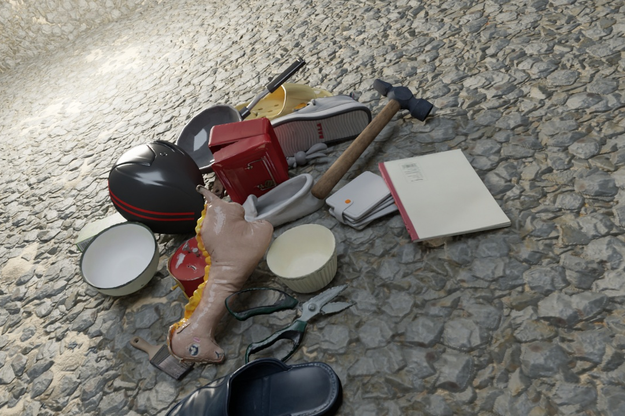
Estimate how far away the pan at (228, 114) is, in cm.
117.8
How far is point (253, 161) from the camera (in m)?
0.992
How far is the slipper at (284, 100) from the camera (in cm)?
123.9
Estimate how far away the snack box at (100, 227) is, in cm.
118.3
